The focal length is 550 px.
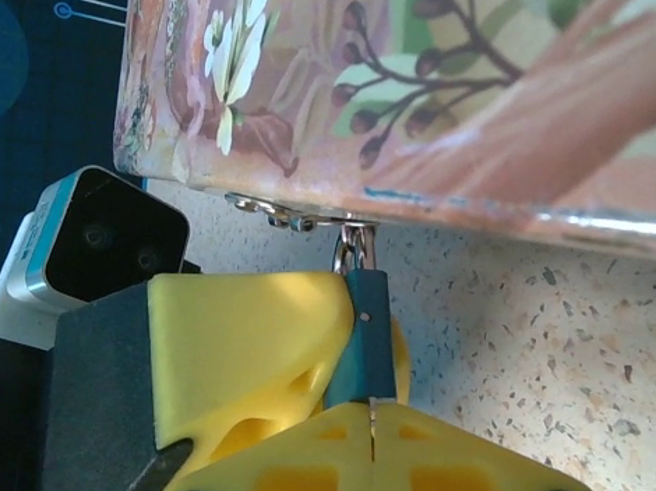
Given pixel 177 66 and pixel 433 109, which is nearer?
pixel 433 109

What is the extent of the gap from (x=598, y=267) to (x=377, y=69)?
0.250ft

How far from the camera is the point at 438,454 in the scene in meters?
0.073

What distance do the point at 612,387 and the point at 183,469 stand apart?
0.300 feet

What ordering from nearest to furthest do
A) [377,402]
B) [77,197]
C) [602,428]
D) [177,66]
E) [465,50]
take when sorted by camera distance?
1. [465,50]
2. [377,402]
3. [602,428]
4. [177,66]
5. [77,197]

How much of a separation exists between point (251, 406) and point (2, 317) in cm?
10.4

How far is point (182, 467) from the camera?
89 mm

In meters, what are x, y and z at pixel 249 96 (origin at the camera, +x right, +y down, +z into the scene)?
(-0.016, -0.031, 0.113)

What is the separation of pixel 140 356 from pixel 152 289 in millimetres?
12

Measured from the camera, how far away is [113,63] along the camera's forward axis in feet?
2.130

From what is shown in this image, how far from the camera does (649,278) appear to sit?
11.2 centimetres

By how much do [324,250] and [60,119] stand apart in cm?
51.1

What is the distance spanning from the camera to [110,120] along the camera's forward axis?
653mm

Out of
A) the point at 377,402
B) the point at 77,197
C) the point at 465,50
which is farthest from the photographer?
the point at 77,197

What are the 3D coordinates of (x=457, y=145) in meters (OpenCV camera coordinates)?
(0.017, -0.013, 0.069)

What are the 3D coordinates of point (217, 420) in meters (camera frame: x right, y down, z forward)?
(-0.018, 0.028, 0.091)

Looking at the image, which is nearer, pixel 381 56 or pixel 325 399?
pixel 381 56

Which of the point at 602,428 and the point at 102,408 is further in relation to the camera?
the point at 602,428

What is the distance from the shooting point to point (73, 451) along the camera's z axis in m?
0.099

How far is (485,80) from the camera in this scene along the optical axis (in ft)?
0.215

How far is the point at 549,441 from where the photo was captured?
0.435ft

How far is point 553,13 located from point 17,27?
2.250 feet

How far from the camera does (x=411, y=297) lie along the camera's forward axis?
0.606 feet
